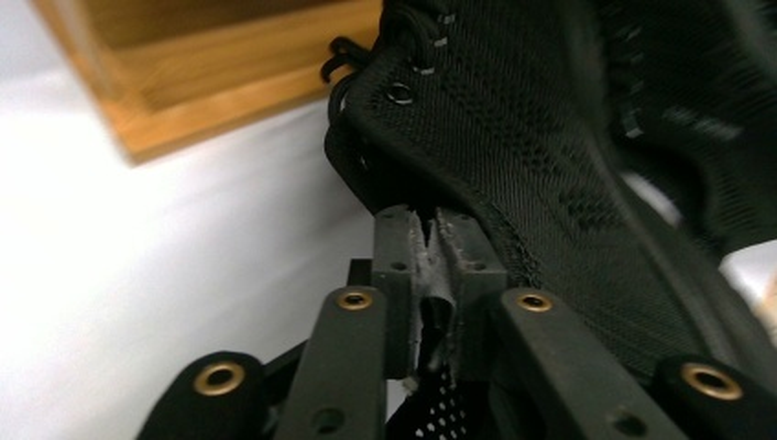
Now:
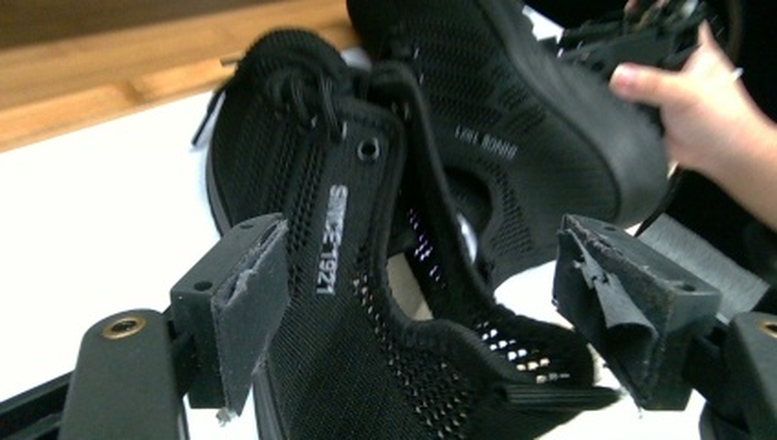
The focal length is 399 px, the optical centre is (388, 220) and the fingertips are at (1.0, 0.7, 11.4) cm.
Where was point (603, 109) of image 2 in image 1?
out of view
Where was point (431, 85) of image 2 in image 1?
[645, 65]
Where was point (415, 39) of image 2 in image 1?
[631, 19]
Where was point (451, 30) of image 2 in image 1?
[676, 10]
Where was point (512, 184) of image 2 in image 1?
[729, 164]
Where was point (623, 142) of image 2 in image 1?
out of view
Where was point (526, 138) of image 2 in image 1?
[754, 120]
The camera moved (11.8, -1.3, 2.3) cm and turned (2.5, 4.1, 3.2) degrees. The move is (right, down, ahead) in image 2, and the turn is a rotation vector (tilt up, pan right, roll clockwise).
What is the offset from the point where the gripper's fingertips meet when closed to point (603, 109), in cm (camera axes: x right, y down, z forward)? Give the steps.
In image 1: out of view, so can't triangulate
Estimated depth ≈ 23.1 cm
Right of the camera ≈ 12.6 cm
Down from the camera ≈ -6.5 cm
Offset = (right, down, depth) - fingertips = (12.6, -6.5, 23.1) - (1.0, 0.7, 11.4) = (11.6, -7.2, 11.7) cm
Would the fingertips close on that exact spot? no
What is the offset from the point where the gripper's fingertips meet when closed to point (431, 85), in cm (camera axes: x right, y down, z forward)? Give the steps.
In image 1: (645, 65)
Lens distortion: small
With the camera's turn undone = (645, 65) rotated by (-2.5, -4.1, -3.2) degrees = (595, 78)
Shift in x = 595 - 431 = 164 px
Pixels from centre = 595 - 388 = 207 px
Depth = (focal length * move right - pixels from centre * move ahead) / shift = (399 * 11.8 - 207 * 2.3) / 164 = (4708.2 - 476.1) / 164 = 4232.1 / 164 = 25.8 cm
Right of the camera = (x - centre x) * depth / focal length = (431 - 388) * 25.8 / 399 = 2.8 cm
Down from the camera = (y - centre y) * depth / focal length = (85 - 220) * 25.8 / 399 = -8.7 cm
Offset = (right, down, depth) - fingertips = (2.8, -8.7, 25.8) - (1.0, 0.7, 11.4) = (1.8, -9.4, 14.4) cm
Would the fingertips close on that exact spot? no
